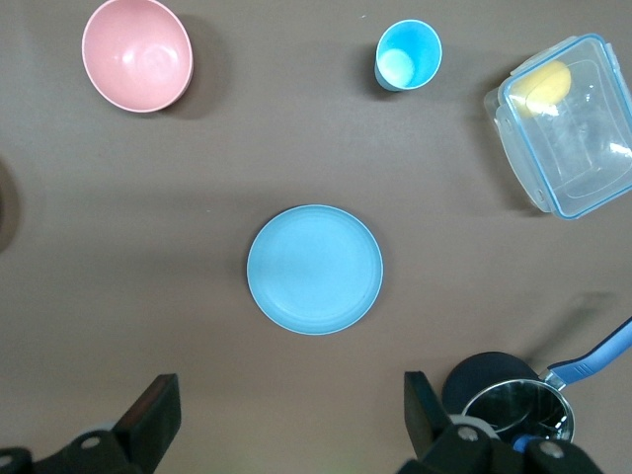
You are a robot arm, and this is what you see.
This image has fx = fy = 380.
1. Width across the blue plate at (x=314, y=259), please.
roughly 201 mm
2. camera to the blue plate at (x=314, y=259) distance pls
roughly 576 mm
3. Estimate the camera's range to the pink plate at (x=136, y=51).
roughly 514 mm
